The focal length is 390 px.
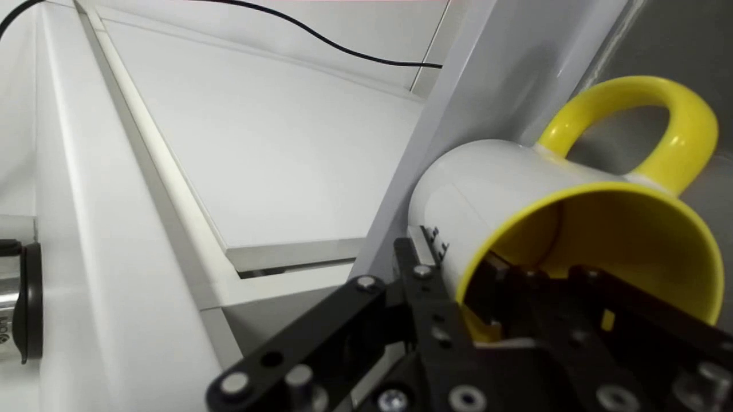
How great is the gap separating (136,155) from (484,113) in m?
0.221

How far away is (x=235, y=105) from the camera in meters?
0.429

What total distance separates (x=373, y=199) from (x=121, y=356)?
9.34 inches

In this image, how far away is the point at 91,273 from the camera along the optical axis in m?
0.164

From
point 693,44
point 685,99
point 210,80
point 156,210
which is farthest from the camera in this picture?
point 210,80

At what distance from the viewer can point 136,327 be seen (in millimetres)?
148

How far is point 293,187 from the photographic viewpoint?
0.311 m

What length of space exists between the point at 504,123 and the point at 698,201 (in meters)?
0.089

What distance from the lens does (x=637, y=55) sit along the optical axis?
183 millimetres

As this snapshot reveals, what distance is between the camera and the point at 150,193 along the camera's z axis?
0.753 feet

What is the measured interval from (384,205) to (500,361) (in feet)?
0.436

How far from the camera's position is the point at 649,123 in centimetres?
17.9

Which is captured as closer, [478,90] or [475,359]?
[475,359]

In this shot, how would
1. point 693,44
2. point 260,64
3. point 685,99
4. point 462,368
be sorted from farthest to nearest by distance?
point 260,64 → point 693,44 → point 685,99 → point 462,368

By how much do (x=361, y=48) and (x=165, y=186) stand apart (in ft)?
2.352

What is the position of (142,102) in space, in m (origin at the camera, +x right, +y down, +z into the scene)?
(-0.196, -0.092, 0.352)

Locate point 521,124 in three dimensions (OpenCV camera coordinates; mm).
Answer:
(88, -44, 213)

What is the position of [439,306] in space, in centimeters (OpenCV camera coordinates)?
(2.0, 2.6, 10.1)

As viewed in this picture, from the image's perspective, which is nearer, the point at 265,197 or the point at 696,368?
the point at 696,368

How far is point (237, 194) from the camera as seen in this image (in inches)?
10.70

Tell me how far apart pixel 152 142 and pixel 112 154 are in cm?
5.6

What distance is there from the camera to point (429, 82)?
1.038 metres

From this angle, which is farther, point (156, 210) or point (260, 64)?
point (260, 64)
